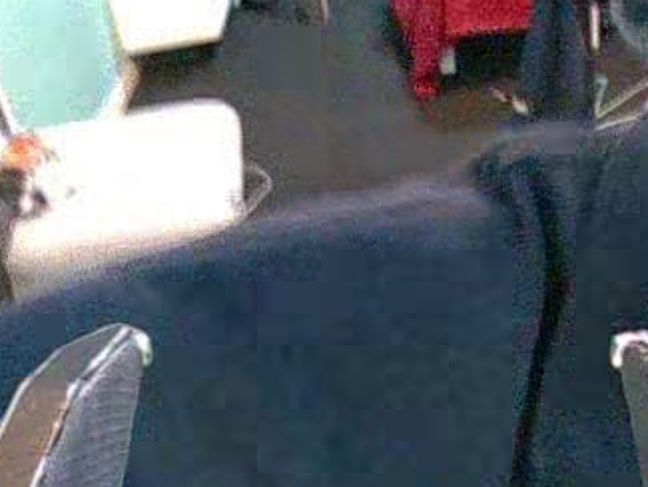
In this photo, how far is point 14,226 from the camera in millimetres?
1153

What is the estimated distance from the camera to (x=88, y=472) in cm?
8.5

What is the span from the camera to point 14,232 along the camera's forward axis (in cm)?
114.7

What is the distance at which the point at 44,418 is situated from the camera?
0.270ft

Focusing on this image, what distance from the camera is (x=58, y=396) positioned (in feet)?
0.282
